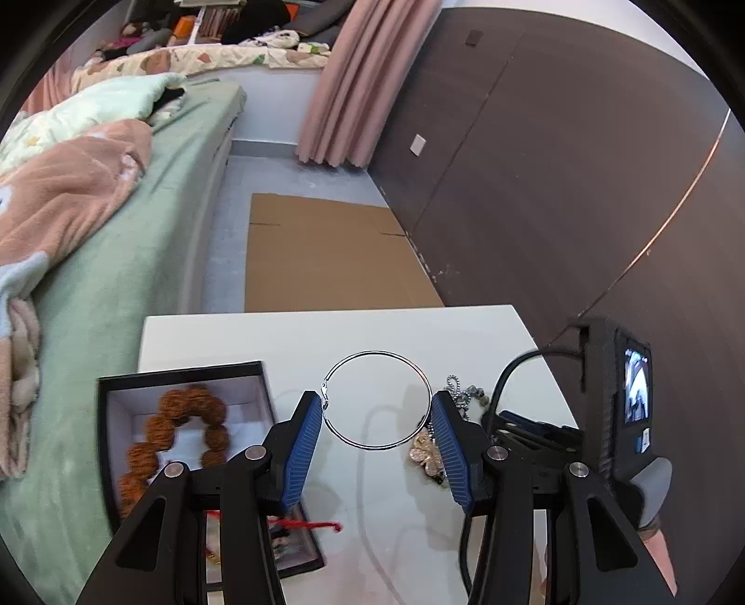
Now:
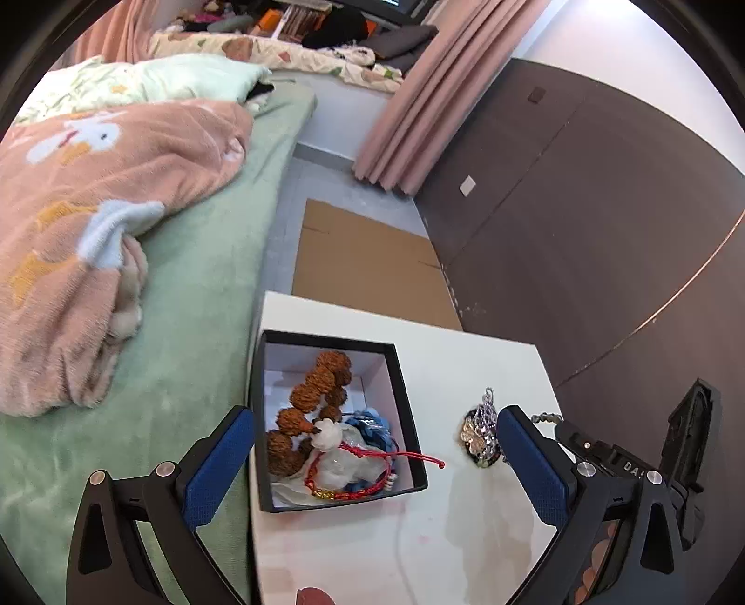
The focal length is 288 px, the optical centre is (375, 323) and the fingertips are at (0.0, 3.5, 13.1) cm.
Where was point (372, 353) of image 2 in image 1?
[245, 377]
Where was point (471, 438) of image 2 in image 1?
[427, 455]
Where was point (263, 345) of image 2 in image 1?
[105, 396]
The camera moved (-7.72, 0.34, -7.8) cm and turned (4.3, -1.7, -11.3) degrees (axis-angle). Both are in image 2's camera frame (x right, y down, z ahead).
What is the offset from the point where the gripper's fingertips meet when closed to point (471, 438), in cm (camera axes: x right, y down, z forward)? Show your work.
Match in image 1: (427, 455)
Lens distortion: too large to triangulate
Depth ~ 27.5 cm
Right of the camera ~ 10.2 cm
Down from the camera ~ 12.2 cm
Offset = (right, down, depth) - fingertips = (10.2, 12.2, 27.5) - (0.0, 3.5, 13.1) = (10.2, 8.7, 14.4) cm
Would the fingertips close on that exact spot? no
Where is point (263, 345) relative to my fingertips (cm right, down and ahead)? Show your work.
Match in image 1: (105, 396)
Lens distortion: too large to triangulate
Depth ~ 17.5 cm
Right of the camera ~ -7.2 cm
Down from the camera ~ 1.4 cm
Offset = (right, down, depth) - fingertips = (-7.2, 1.4, 17.5) - (0.0, 3.5, 13.1) = (-7.2, -2.1, 4.4) cm
Would the fingertips close on that exact spot? no
